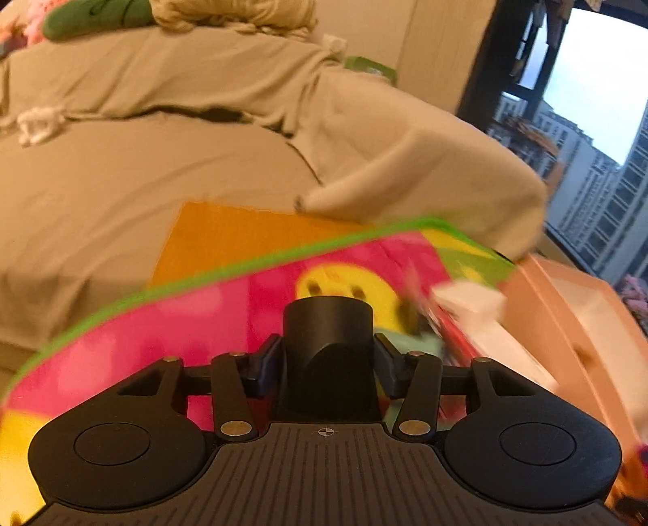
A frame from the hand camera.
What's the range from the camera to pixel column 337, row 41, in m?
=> 0.843 metres
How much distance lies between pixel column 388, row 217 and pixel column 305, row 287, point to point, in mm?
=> 161 millimetres
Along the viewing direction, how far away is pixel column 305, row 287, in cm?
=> 21.9 centimetres
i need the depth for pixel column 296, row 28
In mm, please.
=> 646 millimetres
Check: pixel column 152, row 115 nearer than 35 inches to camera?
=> yes
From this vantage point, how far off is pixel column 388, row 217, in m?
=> 0.335 metres
